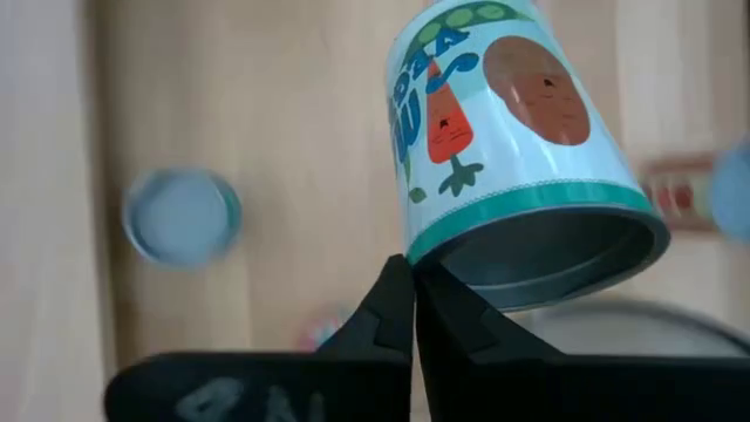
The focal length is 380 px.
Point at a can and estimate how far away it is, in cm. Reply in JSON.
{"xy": [527, 210], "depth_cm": 7.8}
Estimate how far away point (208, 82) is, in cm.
27.1
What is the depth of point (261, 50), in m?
0.272
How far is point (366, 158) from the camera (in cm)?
27.6
